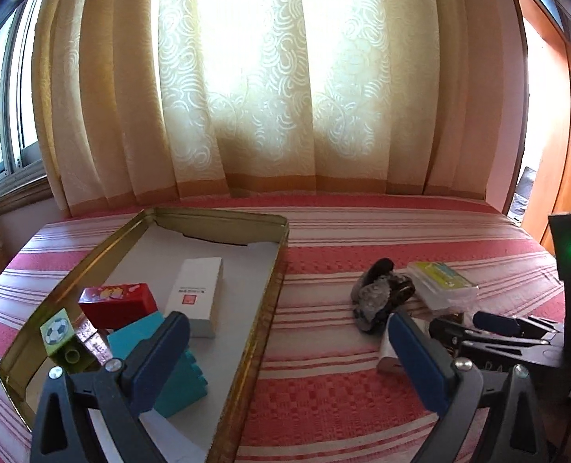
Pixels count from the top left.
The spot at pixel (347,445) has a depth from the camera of 4.1 inches.
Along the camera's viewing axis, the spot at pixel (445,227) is 14.2 inches out.
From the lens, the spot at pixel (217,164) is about 15.4 inches away.
